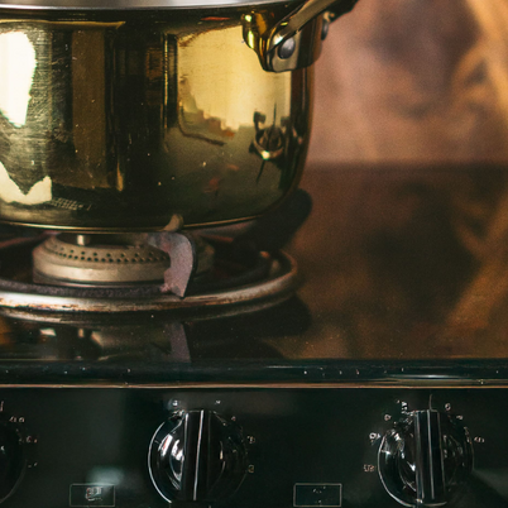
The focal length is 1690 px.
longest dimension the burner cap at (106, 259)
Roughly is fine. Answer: Around 3 inches long.
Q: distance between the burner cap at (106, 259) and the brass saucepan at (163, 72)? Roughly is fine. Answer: Roughly 4 inches in a straight line.
